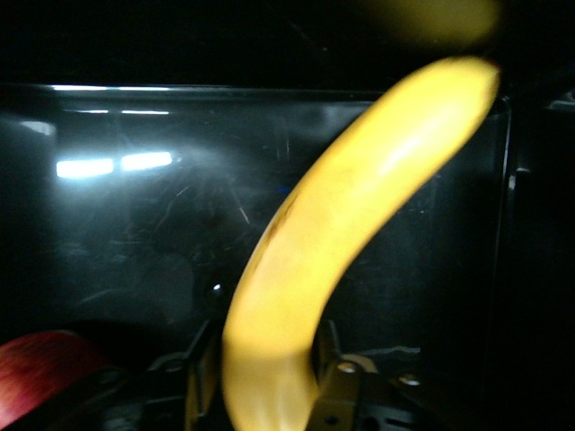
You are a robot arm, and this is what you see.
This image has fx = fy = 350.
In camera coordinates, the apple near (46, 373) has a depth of one hundred forty-eight millimetres.
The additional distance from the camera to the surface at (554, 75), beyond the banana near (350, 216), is twenty-two millimetres.
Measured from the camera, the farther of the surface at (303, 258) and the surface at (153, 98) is the surface at (153, 98).
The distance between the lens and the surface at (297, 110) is one hundred eighty millimetres.
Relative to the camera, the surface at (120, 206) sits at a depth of one hundred eighty-seven millimetres.
